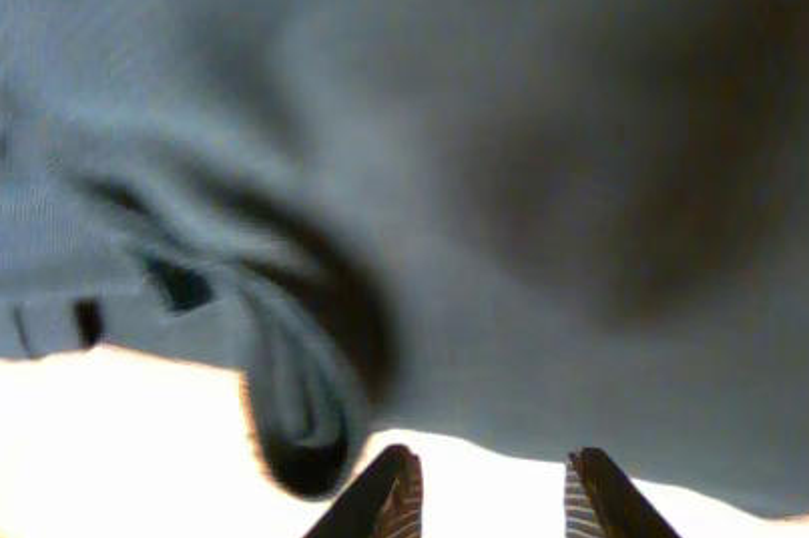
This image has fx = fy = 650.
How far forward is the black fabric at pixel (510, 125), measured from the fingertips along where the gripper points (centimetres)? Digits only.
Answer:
6.6
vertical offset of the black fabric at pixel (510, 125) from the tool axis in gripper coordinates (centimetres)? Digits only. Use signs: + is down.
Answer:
-3.6
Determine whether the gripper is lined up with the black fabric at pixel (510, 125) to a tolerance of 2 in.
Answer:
Yes.
